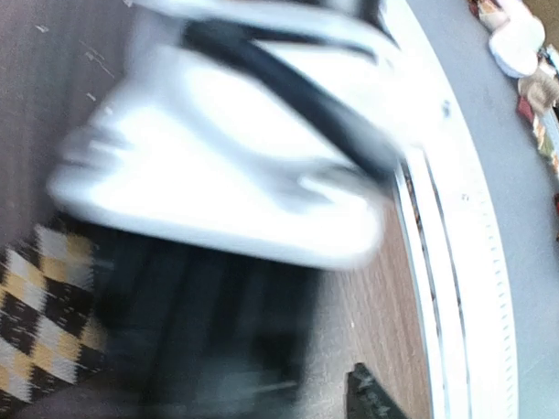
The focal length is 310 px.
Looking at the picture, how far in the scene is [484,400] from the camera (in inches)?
7.65

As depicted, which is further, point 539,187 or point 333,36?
point 539,187

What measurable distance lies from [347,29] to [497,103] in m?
0.38

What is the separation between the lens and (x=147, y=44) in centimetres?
17.9

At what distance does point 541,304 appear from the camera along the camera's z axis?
0.26 m

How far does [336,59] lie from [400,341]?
18.0 cm

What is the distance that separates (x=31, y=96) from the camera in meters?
0.14

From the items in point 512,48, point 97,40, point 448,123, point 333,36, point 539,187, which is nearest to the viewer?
point 333,36

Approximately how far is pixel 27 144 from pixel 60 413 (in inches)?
5.88

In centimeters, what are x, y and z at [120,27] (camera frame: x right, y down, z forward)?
(-11.4, -13.1, 17.5)

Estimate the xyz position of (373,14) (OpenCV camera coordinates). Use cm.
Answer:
(3.0, -6.4, 8.4)

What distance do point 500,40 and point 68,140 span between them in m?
0.58

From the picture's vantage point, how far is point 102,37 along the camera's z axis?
169 mm

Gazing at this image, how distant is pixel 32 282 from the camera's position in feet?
0.39

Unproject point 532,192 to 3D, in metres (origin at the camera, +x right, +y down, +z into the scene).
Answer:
(0.320, -0.024, 0.301)

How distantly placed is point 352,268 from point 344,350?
51mm

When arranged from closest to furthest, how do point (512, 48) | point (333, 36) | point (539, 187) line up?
1. point (333, 36)
2. point (539, 187)
3. point (512, 48)

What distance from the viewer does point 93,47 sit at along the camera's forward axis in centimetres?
16.5

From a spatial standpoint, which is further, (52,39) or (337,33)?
(52,39)

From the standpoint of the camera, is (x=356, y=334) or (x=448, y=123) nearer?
(x=356, y=334)

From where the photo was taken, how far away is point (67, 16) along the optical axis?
16.3 cm

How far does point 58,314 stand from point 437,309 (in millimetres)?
244

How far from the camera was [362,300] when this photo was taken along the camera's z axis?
0.597ft
